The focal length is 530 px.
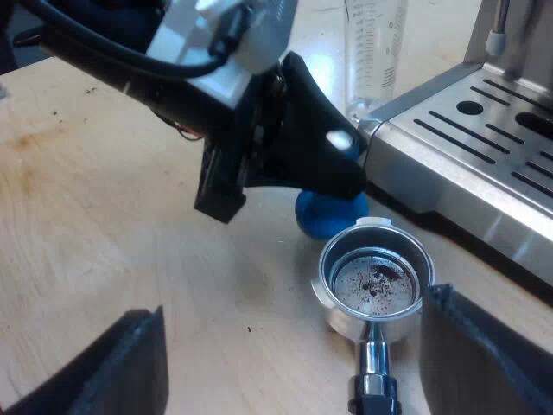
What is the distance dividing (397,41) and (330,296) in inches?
10.26

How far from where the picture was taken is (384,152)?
37.3 cm

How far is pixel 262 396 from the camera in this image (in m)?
0.295

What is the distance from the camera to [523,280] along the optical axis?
0.343 meters

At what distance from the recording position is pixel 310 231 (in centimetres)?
35.4

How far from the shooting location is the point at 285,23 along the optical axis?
247mm

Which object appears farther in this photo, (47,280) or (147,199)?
(147,199)

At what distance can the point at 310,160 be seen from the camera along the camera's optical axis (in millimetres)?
304

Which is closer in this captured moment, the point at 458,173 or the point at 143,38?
the point at 143,38

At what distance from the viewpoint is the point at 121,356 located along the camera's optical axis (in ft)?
0.291

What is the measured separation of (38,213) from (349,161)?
25.3 centimetres

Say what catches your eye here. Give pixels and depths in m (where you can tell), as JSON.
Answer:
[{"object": "clear measuring glass", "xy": [376, 52]}, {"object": "pale wooden desk", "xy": [104, 216], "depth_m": 0.406}, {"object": "round metal holder", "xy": [376, 286], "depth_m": 0.289}]

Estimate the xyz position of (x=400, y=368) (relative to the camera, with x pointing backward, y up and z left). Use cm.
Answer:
(-30.3, -8.7, -6.6)

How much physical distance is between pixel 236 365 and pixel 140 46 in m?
0.181

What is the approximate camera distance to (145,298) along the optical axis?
348mm

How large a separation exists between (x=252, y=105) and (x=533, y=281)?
0.698 feet

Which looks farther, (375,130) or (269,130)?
(375,130)

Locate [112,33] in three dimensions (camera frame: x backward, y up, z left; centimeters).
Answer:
(-23.1, 8.0, 7.5)
